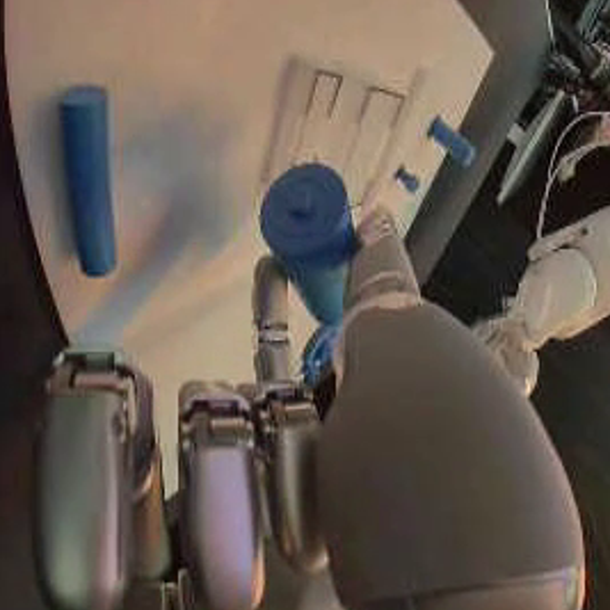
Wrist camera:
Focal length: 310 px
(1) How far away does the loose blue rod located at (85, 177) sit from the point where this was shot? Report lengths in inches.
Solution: approx. 3.0 in
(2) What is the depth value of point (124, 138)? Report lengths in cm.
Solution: approx. 9.4 cm
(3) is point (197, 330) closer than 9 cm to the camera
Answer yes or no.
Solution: no
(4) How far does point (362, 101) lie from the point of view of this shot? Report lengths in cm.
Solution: approx. 15.1 cm
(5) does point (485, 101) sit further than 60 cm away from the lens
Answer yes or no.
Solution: no
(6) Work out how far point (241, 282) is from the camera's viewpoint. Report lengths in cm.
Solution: approx. 19.2 cm
